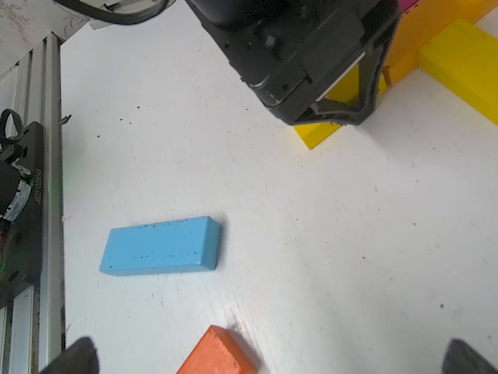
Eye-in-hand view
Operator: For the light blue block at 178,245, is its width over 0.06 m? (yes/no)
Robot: no
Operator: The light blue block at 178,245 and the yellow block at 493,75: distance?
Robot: approximately 0.195 m
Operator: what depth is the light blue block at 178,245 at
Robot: approximately 0.214 m
